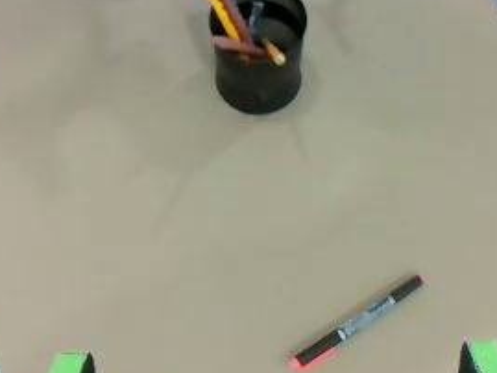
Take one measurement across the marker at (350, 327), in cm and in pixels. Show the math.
Actual size ~ 13.2 cm
Edges: (293, 367), (421, 280)
Apparent size = sqrt((421 - 293)**2 + (367 - 280)**2) = 155 px
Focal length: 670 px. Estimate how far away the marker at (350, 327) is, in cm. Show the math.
Distance from the camera = focal length * actual size / apparent size = 670 * 13.2 / 155 = 57.1 cm
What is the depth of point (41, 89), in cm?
63.5
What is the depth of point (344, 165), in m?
0.61
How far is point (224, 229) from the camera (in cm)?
58.5
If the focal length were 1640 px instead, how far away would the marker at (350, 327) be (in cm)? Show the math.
Distance from the camera = focal length * actual size / apparent size = 1640 * 13.2 / 155 = 139.7 cm
